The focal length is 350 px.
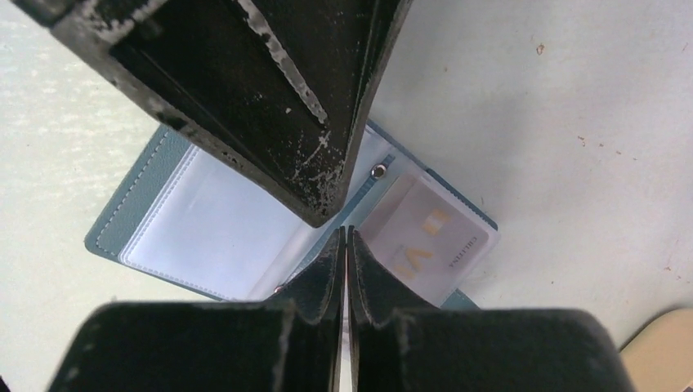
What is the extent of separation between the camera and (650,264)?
9.69 inches

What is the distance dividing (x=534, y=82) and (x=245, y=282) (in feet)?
0.52

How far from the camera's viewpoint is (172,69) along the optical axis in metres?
0.07

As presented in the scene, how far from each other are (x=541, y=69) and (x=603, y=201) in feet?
0.33

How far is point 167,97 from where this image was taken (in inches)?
2.45

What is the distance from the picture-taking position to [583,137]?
18.2 centimetres

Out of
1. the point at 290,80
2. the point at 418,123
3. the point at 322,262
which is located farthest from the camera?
the point at 418,123

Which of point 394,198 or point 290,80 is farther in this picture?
point 394,198

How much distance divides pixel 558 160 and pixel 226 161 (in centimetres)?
17.3

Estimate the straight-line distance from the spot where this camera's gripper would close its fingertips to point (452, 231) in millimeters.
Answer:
50

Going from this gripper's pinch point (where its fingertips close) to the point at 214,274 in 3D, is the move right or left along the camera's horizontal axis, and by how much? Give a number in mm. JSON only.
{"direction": "left", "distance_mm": 57}

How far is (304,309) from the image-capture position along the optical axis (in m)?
0.07

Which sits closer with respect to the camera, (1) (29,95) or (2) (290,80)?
(2) (290,80)

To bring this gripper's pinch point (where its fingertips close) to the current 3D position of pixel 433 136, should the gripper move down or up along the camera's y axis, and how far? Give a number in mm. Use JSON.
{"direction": "up", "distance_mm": 43}

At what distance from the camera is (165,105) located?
0.06 metres

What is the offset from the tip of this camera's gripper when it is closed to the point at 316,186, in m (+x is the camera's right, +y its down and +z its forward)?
(-0.008, -0.020, -0.045)

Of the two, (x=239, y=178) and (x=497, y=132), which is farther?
(x=497, y=132)

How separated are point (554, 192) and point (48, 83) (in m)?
0.23

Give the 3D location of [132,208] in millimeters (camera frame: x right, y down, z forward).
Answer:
(-81, 5, 131)

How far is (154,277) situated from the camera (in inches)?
5.86

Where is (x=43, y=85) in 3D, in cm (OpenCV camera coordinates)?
(-9.9, -3.6, 11.2)

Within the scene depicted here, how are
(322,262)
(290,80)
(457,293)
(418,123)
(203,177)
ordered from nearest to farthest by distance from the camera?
(290,80)
(322,262)
(203,177)
(418,123)
(457,293)

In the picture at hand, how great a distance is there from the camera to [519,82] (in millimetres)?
158

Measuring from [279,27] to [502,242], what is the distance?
171mm

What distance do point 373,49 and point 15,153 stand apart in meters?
0.12

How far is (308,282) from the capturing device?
8.9 cm

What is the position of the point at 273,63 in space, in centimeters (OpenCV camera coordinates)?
(-1.6, -2.9, 7.5)
